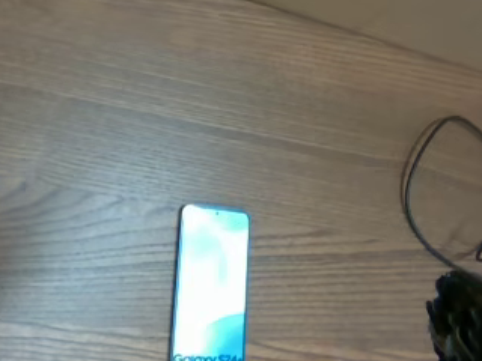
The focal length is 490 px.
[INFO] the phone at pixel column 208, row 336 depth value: 18.5 inches
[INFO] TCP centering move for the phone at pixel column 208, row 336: 1.4 inches to the right, 12.5 inches down
